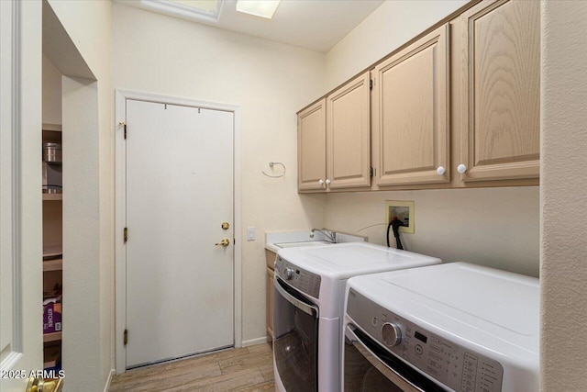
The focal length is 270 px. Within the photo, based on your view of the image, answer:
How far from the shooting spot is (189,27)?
2227 millimetres

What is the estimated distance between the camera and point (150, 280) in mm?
2092

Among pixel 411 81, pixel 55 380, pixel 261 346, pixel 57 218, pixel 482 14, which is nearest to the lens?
pixel 55 380

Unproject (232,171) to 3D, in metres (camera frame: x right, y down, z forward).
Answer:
(-0.53, -0.21, 2.35)

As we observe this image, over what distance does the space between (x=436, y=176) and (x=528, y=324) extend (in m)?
0.69

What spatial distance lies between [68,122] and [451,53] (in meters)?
2.03

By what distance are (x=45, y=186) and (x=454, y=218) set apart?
252 centimetres

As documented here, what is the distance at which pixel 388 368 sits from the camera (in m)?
0.80

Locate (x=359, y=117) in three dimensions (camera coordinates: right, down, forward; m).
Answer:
(0.43, -0.51, 1.75)

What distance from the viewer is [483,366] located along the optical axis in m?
0.59

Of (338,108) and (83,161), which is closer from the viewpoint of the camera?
(83,161)

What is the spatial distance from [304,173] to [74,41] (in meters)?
1.71

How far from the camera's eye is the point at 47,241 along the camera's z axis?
184 cm

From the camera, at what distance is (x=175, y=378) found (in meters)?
1.95

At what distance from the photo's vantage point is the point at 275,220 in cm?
253

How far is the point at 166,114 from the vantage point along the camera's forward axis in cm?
215

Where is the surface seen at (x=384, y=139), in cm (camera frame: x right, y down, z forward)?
(52, -32, 155)

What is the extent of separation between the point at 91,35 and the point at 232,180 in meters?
1.28

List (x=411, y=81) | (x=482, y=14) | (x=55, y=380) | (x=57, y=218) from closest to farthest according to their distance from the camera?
(x=55, y=380), (x=482, y=14), (x=411, y=81), (x=57, y=218)

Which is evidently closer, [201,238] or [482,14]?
[482,14]

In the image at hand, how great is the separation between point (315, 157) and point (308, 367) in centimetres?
153

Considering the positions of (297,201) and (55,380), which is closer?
(55,380)

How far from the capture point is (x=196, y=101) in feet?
7.34
